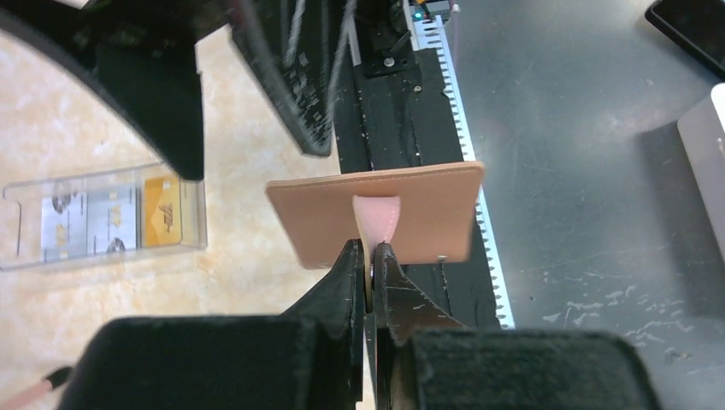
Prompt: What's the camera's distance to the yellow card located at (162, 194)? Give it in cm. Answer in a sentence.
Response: The yellow card located at (162, 194) has a depth from the camera of 43.5 cm.

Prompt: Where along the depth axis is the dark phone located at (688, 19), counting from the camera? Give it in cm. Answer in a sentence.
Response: The dark phone located at (688, 19) has a depth from the camera of 47.7 cm.

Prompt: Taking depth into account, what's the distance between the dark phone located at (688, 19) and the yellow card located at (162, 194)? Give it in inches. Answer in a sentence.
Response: The yellow card located at (162, 194) lies at a distance from the dark phone located at (688, 19) of about 27.6 in.

